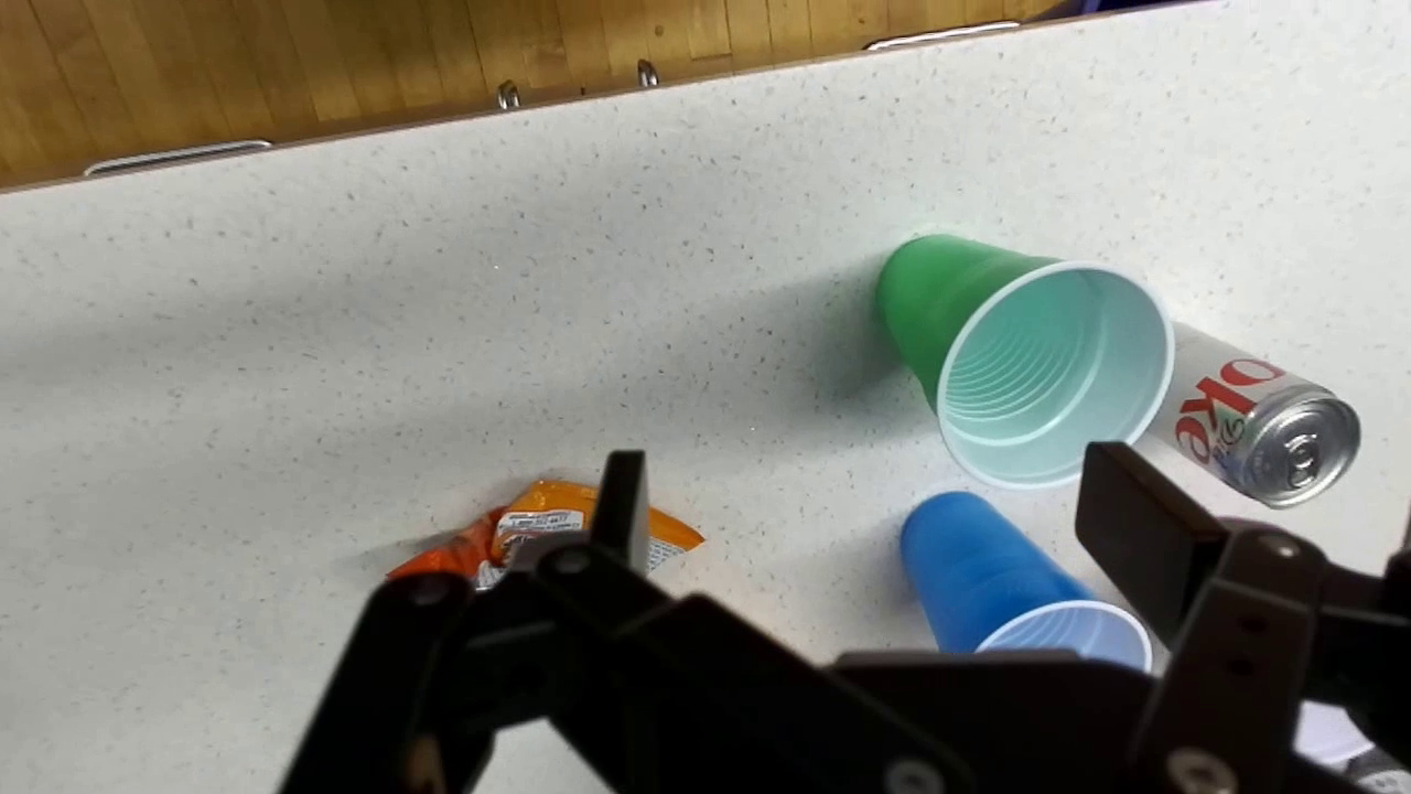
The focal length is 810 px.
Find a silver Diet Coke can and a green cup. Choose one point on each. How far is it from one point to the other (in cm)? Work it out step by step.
Silver Diet Coke can: pixel (1257, 422), depth ≈ 34.4 cm
Green cup: pixel (1031, 334), depth ≈ 36.9 cm
Difference in the image plane ≈ 9.5 cm
Depth difference = 36.9 - 34.4 = 2.5 cm
Distance = √(difference in the image plane² + depth difference²) = √(9.5² + 2.5²) = 9.8 cm
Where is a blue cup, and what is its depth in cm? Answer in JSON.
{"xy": [1001, 599], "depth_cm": 35.8}
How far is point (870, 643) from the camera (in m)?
0.483
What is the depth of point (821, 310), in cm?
39.9
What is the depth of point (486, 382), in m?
0.389
